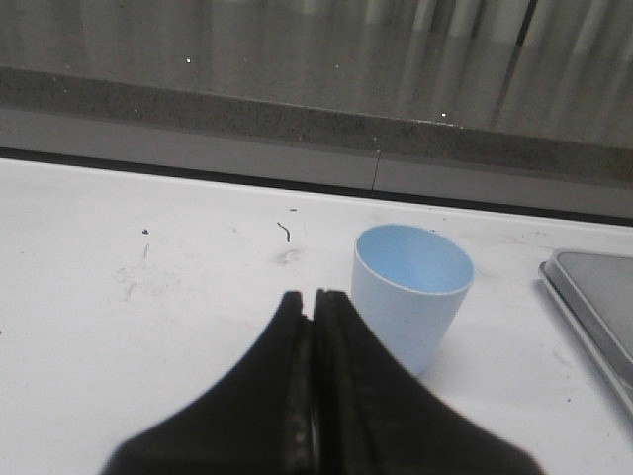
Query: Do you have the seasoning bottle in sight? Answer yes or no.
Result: No.
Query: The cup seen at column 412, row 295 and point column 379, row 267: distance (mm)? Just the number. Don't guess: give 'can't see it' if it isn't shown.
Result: 71
